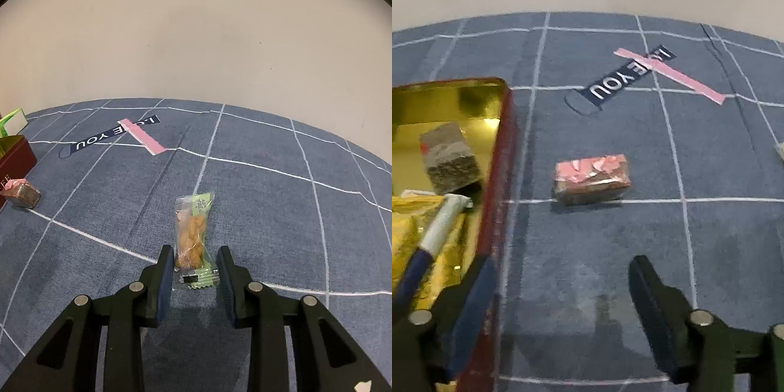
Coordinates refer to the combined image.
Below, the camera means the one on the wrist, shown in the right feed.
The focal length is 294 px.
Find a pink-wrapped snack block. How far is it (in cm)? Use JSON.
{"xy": [592, 179], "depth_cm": 18.6}
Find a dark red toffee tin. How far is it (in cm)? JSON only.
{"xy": [497, 185], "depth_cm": 17.7}
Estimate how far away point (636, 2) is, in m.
0.353
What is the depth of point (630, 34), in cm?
33.6
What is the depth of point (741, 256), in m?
0.179
